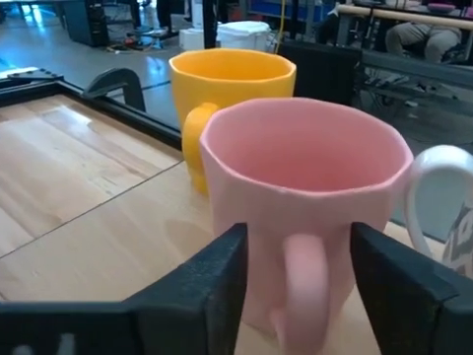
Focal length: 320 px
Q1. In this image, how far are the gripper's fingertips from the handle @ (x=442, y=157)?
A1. Distance is 7.6cm.

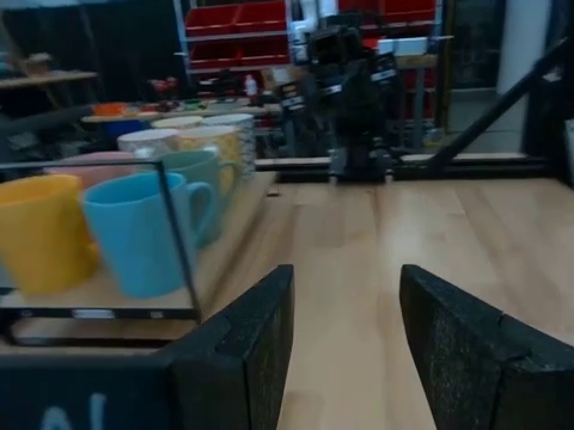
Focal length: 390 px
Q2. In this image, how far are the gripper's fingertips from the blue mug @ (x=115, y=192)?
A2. Distance is 33.8cm.

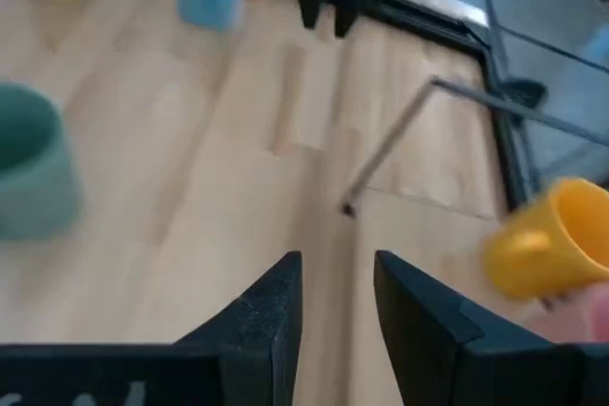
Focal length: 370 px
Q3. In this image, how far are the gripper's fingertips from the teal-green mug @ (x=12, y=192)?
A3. Distance is 23.5cm.

